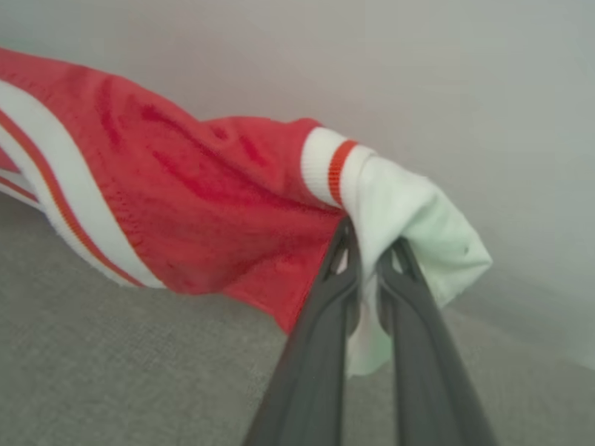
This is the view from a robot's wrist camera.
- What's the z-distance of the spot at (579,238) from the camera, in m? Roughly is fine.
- 0.31 meters.
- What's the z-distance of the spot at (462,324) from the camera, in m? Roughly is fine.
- 0.26 meters.
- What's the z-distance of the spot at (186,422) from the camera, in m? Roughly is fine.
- 0.18 meters.
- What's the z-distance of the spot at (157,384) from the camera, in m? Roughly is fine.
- 0.19 meters.
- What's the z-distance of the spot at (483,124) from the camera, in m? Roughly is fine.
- 0.27 meters.
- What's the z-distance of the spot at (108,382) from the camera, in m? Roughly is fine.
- 0.19 meters.
